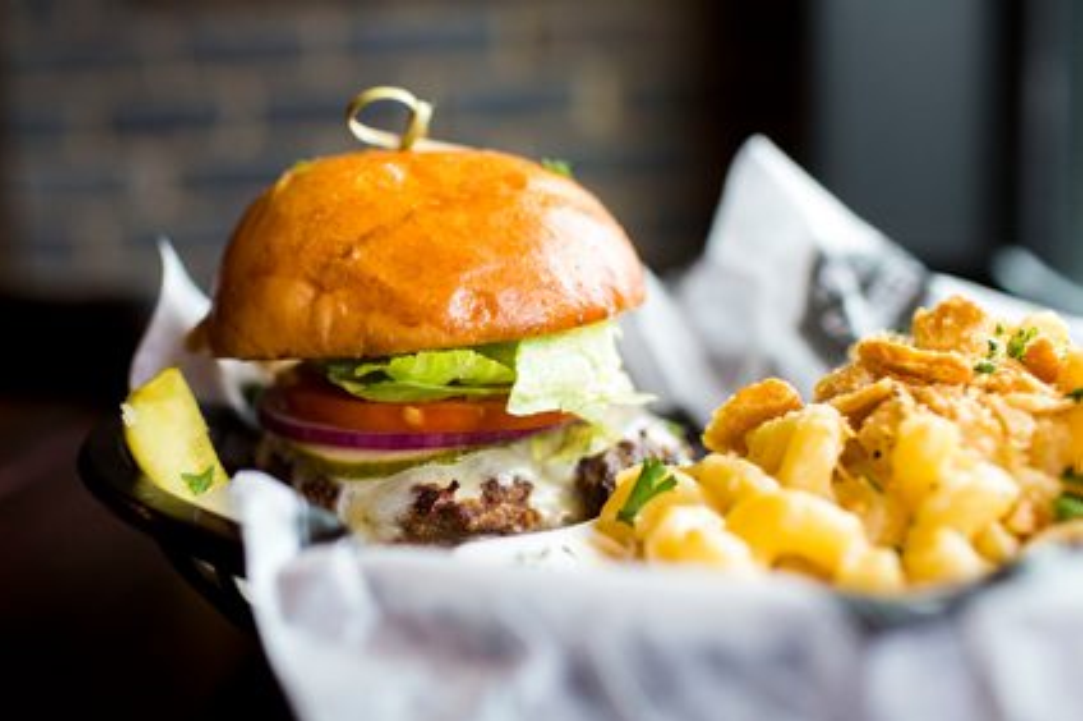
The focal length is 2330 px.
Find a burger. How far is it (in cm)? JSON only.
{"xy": [440, 343], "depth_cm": 54.9}
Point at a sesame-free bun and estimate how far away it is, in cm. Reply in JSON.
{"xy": [415, 256], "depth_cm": 55.5}
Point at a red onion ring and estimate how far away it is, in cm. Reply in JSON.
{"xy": [384, 438], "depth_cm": 57.0}
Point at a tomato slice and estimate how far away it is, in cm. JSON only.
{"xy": [402, 415], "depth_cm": 57.0}
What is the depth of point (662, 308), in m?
0.671
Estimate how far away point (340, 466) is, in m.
0.578
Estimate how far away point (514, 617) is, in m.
0.408
